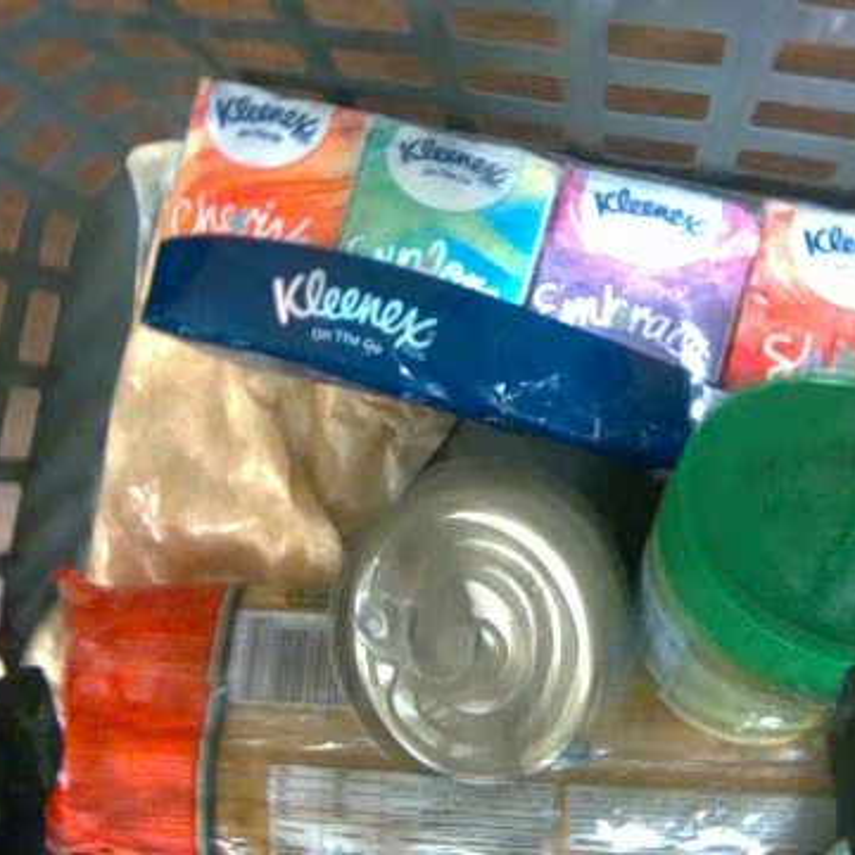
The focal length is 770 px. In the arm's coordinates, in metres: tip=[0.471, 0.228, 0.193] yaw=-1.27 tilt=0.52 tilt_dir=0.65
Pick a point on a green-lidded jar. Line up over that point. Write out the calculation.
Green-lidded jar: at (832, 561)
Where the gripper would land: (522, 592)
Gap right in the image ≈ 0.062 m
Gap up in the image ≈ 0.012 m
Image right, in the arm's axes = (cos(yaw), sin(yaw)) = (cos(-1.27), sin(-1.27)) = (0.296, -0.955)
Image up, in the arm's axes = (-sin(yaw), cos(yaw)) = (0.955, 0.296)
Move = gap right · image right + gap up · image up = 0.062 · (0.296, -0.955) + 0.012 · (0.955, 0.296) = (0.030, -0.056) m
Target = tip + move = (0.471, 0.228) + (0.030, -0.056) = (0.501, 0.172) m
Distance to move = √(0.030² + (-0.056)²) = 0.064 m
Already lined up (within 0.02 m)? 0.064 ≥ 0.02, so no
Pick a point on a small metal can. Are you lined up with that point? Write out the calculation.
Small metal can: at (480, 592)
Where the gripper would land: (522, 592)
Gap right in the image ≈ -0.010 m
Gap up in the image ≈ 0.000 m
Image right, in the arm's axes = (cos(yaw), sin(yaw)) = (cos(-1.27), sin(-1.27)) = (0.296, -0.955)
Image up, in the arm's axes = (-sin(yaw), cos(yaw)) = (0.955, 0.296)
Move = gap right · image right + gap up · image up = -0.010 · (0.296, -0.955) + 0.000 · (0.955, 0.296) = (-0.003, 0.010) m
Target = tip + move = (0.471, 0.228) + (-0.003, 0.010) = (0.468, 0.238) m
Distance to move = √((-0.003)² + 0.010²) = 0.010 m
Lined up (within 0.02 m)? 0.010 < 0.02, so yes
